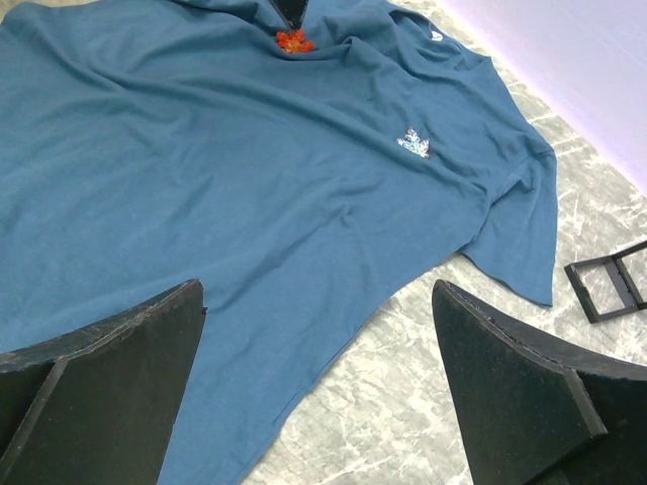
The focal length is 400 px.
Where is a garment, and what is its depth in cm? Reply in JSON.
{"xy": [176, 151], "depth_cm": 38.9}
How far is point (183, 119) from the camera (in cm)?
40.6
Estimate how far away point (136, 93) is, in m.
0.403
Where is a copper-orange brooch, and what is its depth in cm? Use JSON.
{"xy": [293, 42], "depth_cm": 48.7}
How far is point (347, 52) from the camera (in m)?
0.500
